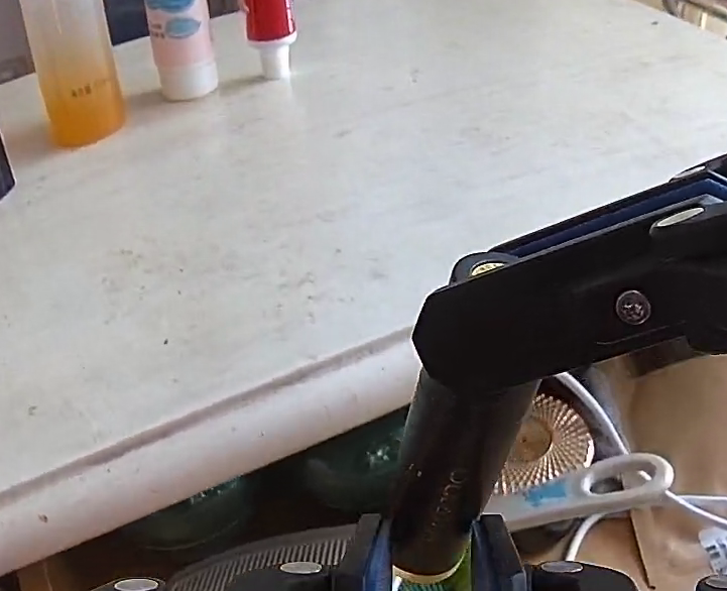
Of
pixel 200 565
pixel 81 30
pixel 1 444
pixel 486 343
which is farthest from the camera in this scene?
pixel 81 30

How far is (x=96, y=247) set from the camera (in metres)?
0.289

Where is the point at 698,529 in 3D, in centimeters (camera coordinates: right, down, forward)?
(14.4, 10.0, 29.3)

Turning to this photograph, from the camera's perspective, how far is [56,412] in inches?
8.57

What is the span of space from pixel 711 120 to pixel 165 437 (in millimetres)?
291

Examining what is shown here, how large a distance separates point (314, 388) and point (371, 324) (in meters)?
0.029

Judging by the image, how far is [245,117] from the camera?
37.3 centimetres

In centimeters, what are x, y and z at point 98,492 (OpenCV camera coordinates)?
(-7.6, 5.4, 20.1)

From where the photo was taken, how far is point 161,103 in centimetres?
40.1

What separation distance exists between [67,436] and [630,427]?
24.4 centimetres

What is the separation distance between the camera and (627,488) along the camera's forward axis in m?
0.257

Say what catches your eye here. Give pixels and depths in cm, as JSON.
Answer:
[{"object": "white table", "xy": [239, 247], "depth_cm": 27.8}]

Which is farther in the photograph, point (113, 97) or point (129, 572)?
point (113, 97)

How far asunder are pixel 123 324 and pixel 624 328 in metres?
0.192

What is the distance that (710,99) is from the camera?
0.360 metres

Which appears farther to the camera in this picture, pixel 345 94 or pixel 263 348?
pixel 345 94

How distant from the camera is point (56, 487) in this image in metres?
0.199

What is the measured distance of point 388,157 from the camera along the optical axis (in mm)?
323
